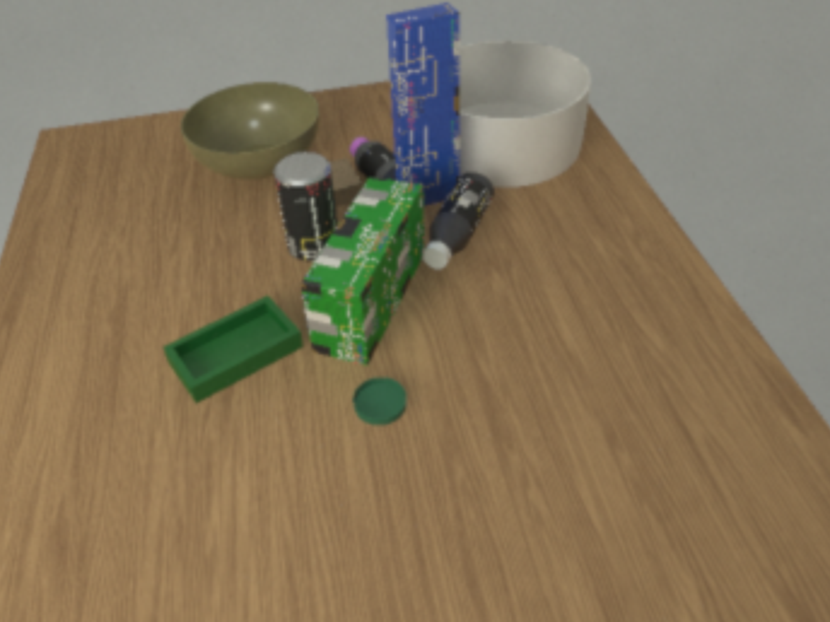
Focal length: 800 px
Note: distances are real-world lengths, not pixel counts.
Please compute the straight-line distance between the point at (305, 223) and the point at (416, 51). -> 234 millimeters.
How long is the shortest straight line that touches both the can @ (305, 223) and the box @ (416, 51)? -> 100 millimeters.
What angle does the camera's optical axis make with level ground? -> 44°.
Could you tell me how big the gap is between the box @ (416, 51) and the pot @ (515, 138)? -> 14 millimeters.
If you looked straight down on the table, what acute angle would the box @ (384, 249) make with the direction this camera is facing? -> 21°.
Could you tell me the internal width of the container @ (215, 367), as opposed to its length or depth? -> 57 millimeters.
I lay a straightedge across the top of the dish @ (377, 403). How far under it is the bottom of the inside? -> 9 millimeters.
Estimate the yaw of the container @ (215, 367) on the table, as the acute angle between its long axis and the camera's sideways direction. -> 37°.
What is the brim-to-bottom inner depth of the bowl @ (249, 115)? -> 75 millimeters.
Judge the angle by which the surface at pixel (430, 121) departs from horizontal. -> 90°.
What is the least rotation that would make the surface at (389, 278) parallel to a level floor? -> 90°.
